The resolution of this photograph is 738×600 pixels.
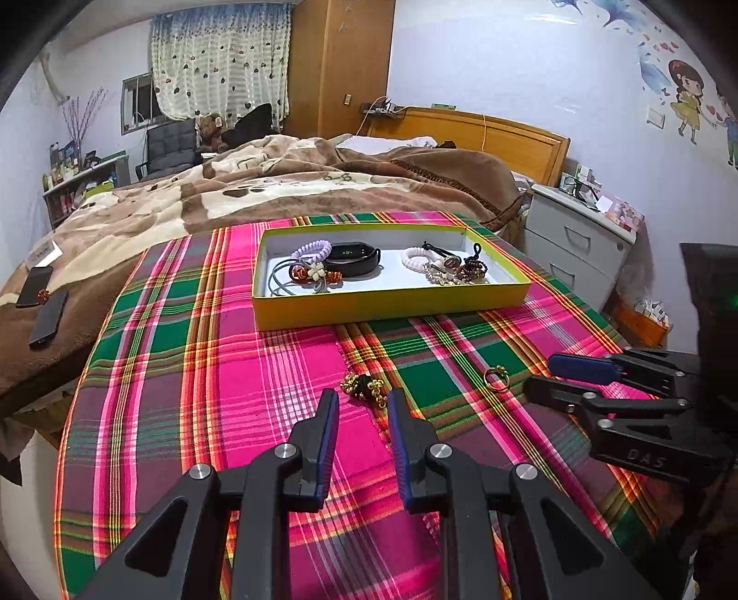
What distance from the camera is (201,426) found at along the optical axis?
0.499 ft

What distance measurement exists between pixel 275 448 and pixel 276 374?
12.2cm

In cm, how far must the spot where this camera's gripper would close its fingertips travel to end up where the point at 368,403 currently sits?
5.6

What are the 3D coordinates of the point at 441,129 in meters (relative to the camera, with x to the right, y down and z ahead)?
(0.450, -1.150, 1.353)

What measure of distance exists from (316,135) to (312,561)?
2201 millimetres

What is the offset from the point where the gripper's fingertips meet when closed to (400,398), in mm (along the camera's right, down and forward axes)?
(14, -4, -20)

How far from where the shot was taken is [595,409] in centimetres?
10.4

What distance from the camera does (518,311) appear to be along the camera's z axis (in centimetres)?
28.3

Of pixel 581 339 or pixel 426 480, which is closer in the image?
pixel 426 480

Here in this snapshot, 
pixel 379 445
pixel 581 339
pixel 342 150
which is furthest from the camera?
pixel 342 150

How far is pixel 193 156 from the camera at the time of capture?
165.5 centimetres

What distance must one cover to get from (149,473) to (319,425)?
13.3 centimetres

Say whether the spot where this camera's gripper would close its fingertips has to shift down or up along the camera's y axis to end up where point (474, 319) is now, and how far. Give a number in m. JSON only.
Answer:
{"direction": "up", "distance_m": 0.038}

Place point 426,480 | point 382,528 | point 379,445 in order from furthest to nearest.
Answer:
point 379,445
point 382,528
point 426,480

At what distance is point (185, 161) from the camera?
1.630m

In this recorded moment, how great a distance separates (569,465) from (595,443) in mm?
75

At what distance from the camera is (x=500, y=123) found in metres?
1.055

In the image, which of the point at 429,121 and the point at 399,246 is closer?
the point at 399,246

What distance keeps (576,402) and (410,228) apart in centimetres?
30.1

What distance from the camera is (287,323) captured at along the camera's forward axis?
8.90 inches

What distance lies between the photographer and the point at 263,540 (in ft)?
0.145

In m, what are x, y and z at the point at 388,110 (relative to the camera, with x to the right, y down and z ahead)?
(0.158, -1.479, 1.562)

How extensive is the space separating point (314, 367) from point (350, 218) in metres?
0.317

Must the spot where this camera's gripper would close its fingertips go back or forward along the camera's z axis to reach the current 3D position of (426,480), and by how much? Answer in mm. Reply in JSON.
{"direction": "back", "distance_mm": 61}

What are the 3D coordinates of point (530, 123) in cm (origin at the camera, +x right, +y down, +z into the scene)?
(82.6, -100.1, 97.4)

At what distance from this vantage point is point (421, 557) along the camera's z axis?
4.17 inches

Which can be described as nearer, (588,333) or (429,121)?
(588,333)
